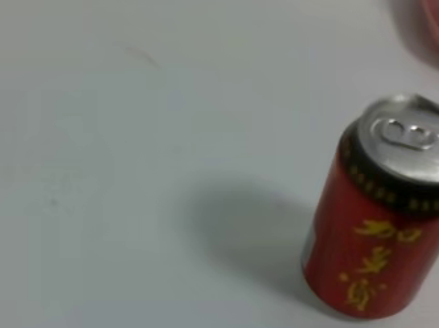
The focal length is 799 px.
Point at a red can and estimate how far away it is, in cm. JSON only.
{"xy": [392, 215], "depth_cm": 37.4}
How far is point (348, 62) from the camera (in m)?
0.594
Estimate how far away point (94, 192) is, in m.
0.496
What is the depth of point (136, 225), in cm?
48.1
